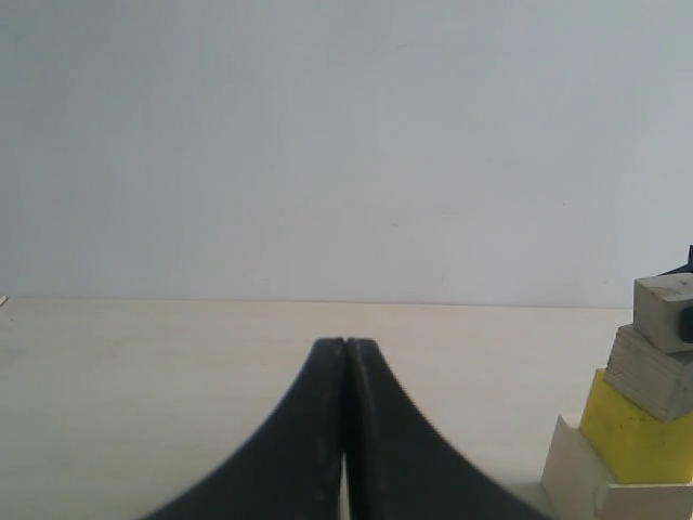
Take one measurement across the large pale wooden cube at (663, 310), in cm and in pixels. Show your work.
True size ~ 5.4 cm
Endpoints: (663, 275), (663, 350)
Size in pixels = 350 - 275 = 75 px
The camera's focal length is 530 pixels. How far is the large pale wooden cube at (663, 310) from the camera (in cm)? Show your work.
Depth = focal length * true size / size in pixels = 530 * 5.4 / 75 = 38.2 cm
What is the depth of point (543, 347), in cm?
70.3
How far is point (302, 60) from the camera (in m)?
0.64
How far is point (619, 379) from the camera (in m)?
0.40
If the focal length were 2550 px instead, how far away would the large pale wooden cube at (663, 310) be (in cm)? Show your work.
Depth = focal length * true size / size in pixels = 2550 * 5.4 / 75 = 183.6 cm
